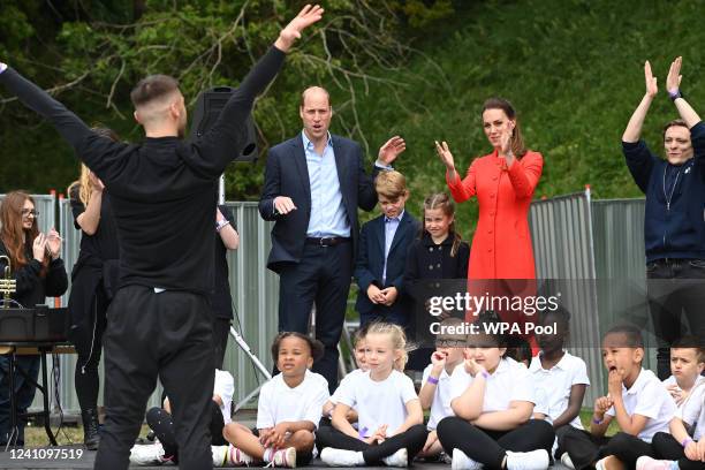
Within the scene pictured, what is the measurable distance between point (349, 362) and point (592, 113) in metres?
5.16

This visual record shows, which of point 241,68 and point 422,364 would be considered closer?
point 422,364

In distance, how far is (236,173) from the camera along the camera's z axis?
107 ft

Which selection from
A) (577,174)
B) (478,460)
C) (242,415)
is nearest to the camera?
(478,460)

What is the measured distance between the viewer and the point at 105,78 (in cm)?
3428

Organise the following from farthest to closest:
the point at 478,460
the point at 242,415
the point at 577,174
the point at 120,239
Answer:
the point at 577,174 → the point at 242,415 → the point at 478,460 → the point at 120,239

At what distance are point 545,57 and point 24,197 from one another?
1619 centimetres

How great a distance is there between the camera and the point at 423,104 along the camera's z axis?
115 ft

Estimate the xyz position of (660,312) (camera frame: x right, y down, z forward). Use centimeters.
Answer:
(170, 43, 1611)

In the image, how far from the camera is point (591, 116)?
30.6 m

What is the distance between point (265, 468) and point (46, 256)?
3.06 meters

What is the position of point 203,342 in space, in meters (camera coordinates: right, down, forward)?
(-0.57, 0.41, 11.20)

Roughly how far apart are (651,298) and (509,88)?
17.2 meters

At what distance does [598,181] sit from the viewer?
94.3 feet

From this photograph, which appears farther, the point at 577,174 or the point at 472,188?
the point at 577,174

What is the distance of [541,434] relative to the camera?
15.0 metres

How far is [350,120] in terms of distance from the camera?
34.7 metres

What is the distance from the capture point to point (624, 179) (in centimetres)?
2837

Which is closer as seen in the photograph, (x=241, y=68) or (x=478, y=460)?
(x=478, y=460)

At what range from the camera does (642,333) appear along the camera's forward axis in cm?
1634

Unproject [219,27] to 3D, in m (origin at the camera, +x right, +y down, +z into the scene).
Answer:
(-1.44, -2.25, 31.59)

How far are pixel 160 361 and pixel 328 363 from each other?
5.98m

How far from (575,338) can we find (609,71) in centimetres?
1441
